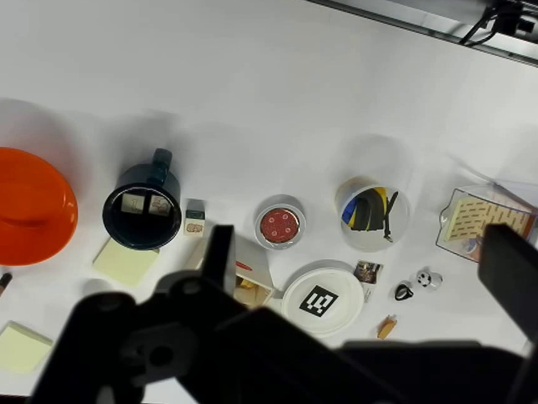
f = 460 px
> Estimate how far the white lid @ [323, 296] lies from the orange bowl @ [6, 204] in the physical scene. Give it in inches. A rough figure will do.
21 inches
> Which one is more in the foreground, the dark mug @ [142, 207] or the white lid @ [323, 296]?
The dark mug
